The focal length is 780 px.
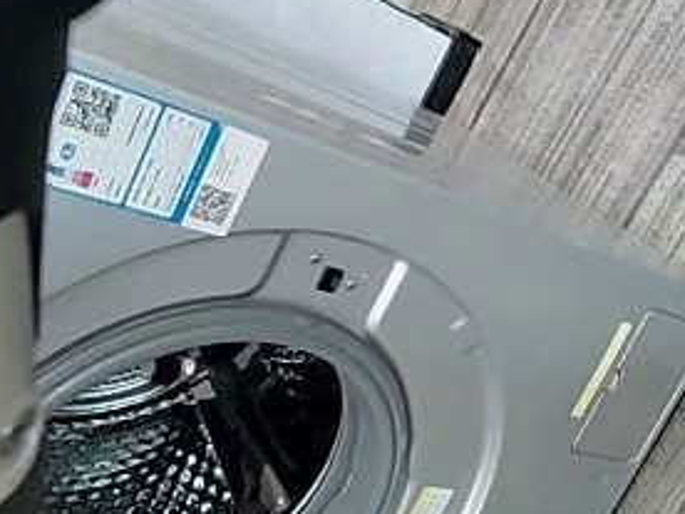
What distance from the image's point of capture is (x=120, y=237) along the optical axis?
1.384 feet

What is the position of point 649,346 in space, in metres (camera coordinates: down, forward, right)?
(0.070, 0.644, 0.247)

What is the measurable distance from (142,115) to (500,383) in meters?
0.34

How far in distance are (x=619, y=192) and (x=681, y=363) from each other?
10.83 inches

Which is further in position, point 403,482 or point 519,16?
point 519,16

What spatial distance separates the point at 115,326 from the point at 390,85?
667 mm

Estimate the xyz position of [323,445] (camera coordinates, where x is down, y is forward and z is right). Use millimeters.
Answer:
(149, 640, -15)

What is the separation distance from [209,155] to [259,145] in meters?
0.03

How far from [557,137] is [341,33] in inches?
12.05

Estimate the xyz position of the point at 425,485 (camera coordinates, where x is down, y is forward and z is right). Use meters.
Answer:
(0.174, 0.621, 0.064)

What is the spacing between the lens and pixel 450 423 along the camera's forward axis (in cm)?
59.8

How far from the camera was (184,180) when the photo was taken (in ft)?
1.38

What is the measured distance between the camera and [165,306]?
454 millimetres

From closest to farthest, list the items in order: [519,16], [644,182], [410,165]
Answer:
[410,165]
[644,182]
[519,16]

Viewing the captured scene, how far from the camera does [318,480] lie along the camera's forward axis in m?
0.64

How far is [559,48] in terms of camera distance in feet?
3.36

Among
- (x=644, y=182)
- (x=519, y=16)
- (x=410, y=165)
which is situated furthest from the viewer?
(x=519, y=16)

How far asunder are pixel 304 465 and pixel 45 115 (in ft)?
2.00

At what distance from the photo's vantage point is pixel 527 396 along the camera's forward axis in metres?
0.61

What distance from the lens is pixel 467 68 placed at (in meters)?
1.12

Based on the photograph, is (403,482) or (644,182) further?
(644,182)

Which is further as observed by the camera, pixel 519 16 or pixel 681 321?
pixel 519 16

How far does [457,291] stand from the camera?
0.54 m
